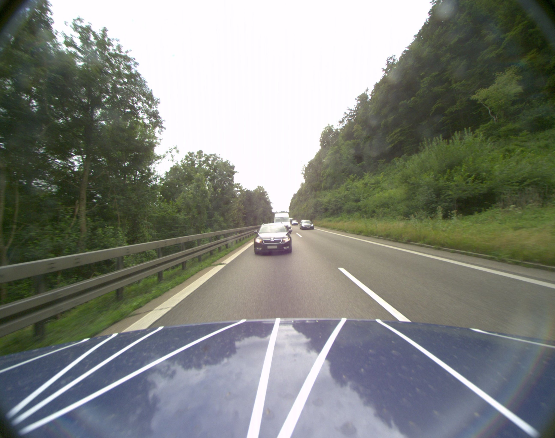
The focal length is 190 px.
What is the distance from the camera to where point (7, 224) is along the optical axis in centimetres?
682

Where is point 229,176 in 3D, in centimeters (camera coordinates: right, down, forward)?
(-781, -710, 3126)

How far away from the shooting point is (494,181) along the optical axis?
13.0m

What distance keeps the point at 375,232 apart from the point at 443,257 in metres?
7.45

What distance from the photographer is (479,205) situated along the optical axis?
1490 cm

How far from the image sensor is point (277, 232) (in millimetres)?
10672

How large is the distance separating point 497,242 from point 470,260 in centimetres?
98

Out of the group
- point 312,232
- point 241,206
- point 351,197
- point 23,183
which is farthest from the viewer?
point 241,206

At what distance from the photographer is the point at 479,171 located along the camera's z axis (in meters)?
16.2

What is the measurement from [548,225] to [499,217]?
2.31 m

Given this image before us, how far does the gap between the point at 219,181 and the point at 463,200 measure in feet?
86.3

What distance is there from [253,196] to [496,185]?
4180 centimetres

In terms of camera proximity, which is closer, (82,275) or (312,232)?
(82,275)

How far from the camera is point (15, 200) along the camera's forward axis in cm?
676

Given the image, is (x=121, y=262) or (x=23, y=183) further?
(x=23, y=183)

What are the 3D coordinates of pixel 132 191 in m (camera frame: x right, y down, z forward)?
(-9.20, -1.84, 12.23)

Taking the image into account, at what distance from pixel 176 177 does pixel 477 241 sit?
3285 centimetres

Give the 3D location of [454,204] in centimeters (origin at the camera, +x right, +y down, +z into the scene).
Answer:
(1311, -128, 1453)

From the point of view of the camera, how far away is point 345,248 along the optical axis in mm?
10972

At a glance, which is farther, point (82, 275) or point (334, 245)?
point (334, 245)

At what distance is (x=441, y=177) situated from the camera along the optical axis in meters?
17.1

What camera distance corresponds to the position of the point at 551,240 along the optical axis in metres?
5.98

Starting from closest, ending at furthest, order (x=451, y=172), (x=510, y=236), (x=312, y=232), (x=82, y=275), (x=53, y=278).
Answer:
1. (x=53, y=278)
2. (x=82, y=275)
3. (x=510, y=236)
4. (x=451, y=172)
5. (x=312, y=232)
